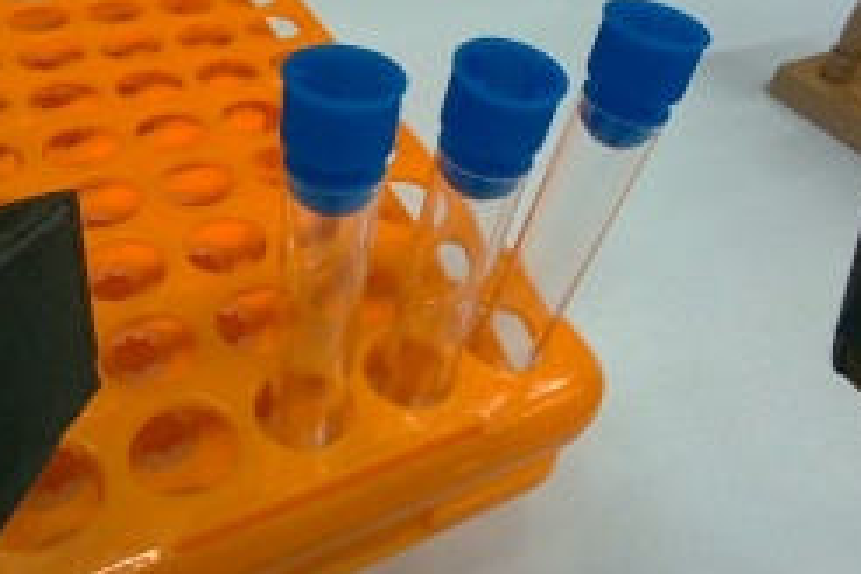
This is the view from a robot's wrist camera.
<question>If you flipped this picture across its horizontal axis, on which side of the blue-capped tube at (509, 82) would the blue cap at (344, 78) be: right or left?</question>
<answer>Left</answer>
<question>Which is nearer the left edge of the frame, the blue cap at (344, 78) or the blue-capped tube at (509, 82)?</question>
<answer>The blue cap</answer>
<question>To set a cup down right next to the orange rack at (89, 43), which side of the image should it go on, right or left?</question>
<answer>Left</answer>
